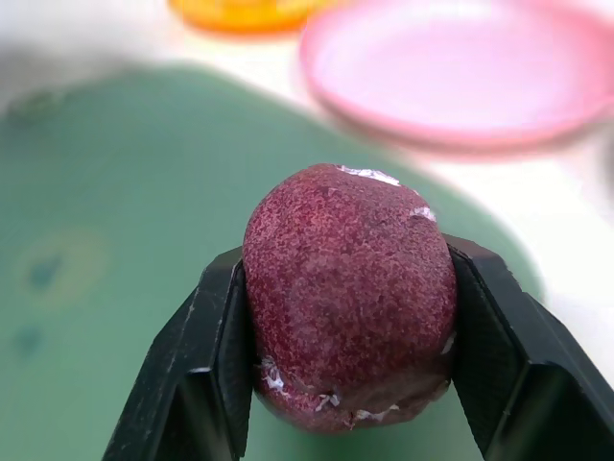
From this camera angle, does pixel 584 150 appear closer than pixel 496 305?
No

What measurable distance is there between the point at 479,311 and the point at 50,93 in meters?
0.32

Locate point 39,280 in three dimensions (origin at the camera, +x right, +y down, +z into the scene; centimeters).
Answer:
(-11.4, 2.2, 16.2)

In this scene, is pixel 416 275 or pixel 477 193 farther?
pixel 477 193

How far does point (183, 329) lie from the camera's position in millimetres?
63

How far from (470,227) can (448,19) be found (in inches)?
8.55

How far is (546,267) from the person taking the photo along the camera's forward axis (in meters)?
0.15

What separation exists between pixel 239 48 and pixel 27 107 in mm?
161

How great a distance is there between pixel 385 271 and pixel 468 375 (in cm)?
2.6

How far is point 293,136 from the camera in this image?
21.8 cm

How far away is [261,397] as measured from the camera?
0.07 m

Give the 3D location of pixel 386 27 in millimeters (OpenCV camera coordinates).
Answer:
(68, -163, 302)

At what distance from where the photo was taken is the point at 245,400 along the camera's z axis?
0.07m

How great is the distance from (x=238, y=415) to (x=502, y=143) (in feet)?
0.62

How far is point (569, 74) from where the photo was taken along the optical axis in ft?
0.74

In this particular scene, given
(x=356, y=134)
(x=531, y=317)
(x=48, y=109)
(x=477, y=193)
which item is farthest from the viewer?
(x=48, y=109)

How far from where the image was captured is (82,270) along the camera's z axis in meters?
0.16

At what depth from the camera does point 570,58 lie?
0.24 metres

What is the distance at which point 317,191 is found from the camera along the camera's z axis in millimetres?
76

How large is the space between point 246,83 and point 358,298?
23.8 cm

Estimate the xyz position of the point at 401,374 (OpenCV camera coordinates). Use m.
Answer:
(0.017, 0.025, 0.066)

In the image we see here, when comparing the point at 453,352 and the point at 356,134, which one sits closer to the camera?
the point at 453,352

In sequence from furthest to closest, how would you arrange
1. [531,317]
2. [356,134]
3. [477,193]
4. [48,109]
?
[48,109], [356,134], [477,193], [531,317]
